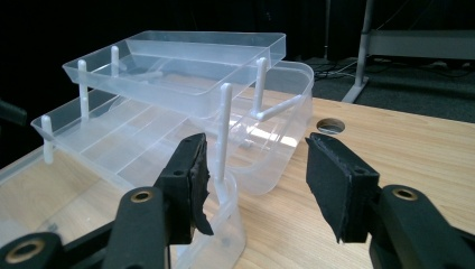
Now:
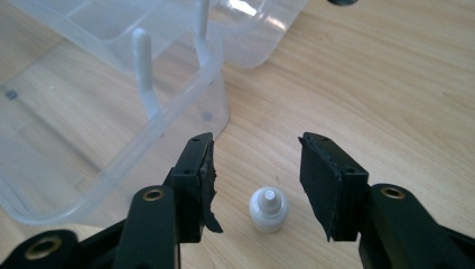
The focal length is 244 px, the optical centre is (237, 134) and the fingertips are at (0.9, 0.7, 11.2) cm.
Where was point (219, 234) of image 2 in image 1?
out of view
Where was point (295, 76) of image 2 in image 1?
[302, 198]
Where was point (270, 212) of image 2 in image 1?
out of view
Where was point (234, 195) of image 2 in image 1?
out of view
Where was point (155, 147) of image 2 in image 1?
out of view
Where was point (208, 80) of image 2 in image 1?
[227, 214]
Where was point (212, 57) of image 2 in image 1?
[229, 196]
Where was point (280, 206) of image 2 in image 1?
out of view
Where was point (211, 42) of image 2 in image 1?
[227, 181]
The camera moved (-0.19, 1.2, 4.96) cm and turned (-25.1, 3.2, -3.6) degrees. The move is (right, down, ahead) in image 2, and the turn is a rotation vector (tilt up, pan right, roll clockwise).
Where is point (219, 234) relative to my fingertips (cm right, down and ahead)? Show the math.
Same point in image 1: out of view, so can't triangulate
Depth by eye ≈ 22.4 cm
Right of the camera = (x − centre x) × depth / focal length = (219 − 237) × 22.4 / 244 = -1.7 cm
Down from the camera = (y − centre y) × depth / focal length = (234 − 134) × 22.4 / 244 = 9.2 cm
Offset = (right, down, depth) − fingertips = (-1.7, 9.2, 22.4) − (0.9, 0.7, 11.2) = (-2.6, 8.5, 11.2) cm
If I closed now, would that point be between the fingertips? no
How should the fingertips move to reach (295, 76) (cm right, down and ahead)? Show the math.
Same point in image 1: (302, 198)
Lens distortion: small
With the camera's turn undone = (302, 198) rotated by (25.1, -3.2, 3.6) degrees = (286, 93)
Shift in y = 93 − 76 = 17 px
Pixels from centre = 93 − 134 = -41 px
Depth = (focal length × move down − pixels from centre × move ahead) / shift = (244 × 1.2 − (-41) × 4.96) / 17 = (292.8 − (-203.36)) / 17 = 496.16 / 17 = 29.2 cm
Right of the camera = (x − centre x) × depth / focal length = (295 − 237) × 29.2 / 244 = 6.9 cm
Down from the camera = (y − centre y) × depth / focal length = (76 − 134) × 29.2 / 244 = -6.9 cm
Offset = (right, down, depth) − fingertips = (6.9, -6.9, 29.2) − (0.9, 0.7, 11.2) = (6.0, -7.6, 18.0) cm
If I closed now, would that point be between the fingertips? no
